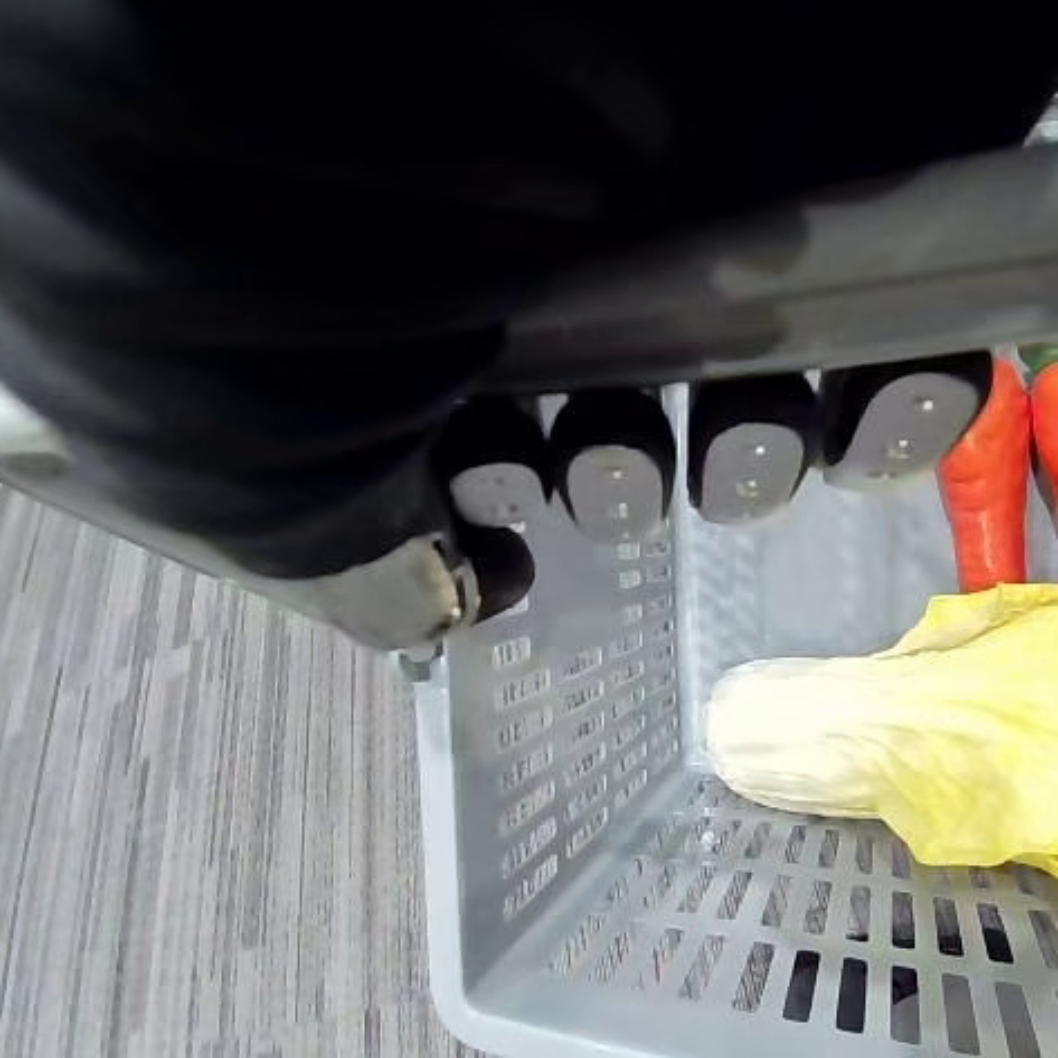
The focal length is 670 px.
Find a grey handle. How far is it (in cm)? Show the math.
Location: (875, 253)
Opposite edges: (908, 181), (932, 354)
Apparent size = sqrt((932 - 908)**2 + (354 - 181)**2) = 175 px
Actual size ~ 1.7 cm
Depth = focal length * actual size / apparent size = 670 * 1.7 / 175 = 6.5 cm
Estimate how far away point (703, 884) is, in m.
0.27
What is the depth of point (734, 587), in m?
0.37
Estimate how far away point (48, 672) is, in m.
1.08
